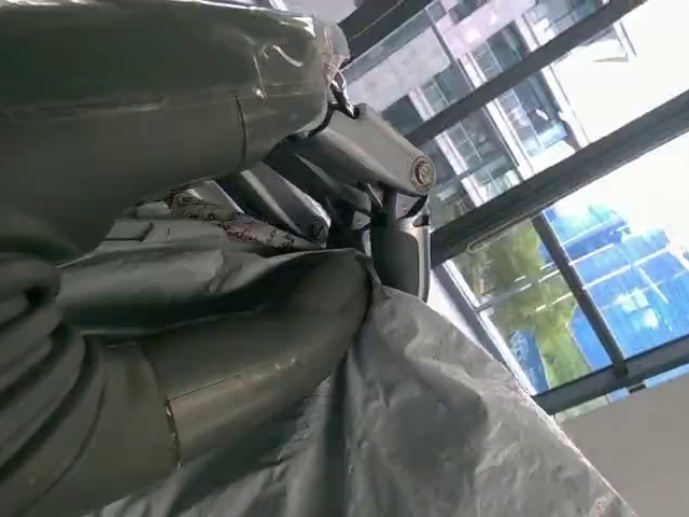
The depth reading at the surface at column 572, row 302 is 2.7 metres.
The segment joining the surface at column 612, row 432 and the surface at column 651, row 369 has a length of 0.5 metres.
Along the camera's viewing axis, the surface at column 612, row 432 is 2.7 metres out.
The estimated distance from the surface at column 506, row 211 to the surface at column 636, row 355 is 1.3 metres.
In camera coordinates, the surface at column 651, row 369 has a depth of 2.6 metres.
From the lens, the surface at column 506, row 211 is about 2.5 metres away.
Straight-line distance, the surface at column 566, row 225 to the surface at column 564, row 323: 0.6 metres.
